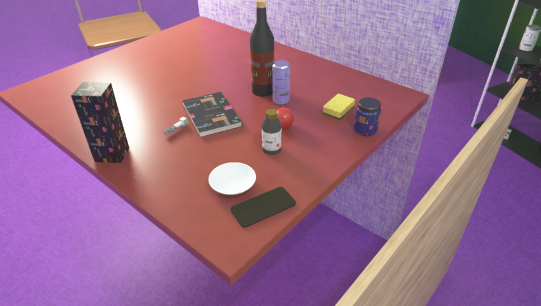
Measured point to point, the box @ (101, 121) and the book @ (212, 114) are 0.33 meters apart.
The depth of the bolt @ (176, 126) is 1.21 meters.
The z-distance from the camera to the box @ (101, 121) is 1.03 meters.
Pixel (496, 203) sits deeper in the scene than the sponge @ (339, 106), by 0.75 meters.
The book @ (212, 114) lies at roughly 1.26 meters from the camera.
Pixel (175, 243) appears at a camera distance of 1.84 meters.
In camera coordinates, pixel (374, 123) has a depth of 1.16 meters.
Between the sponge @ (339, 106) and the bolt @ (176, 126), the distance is 0.49 meters.
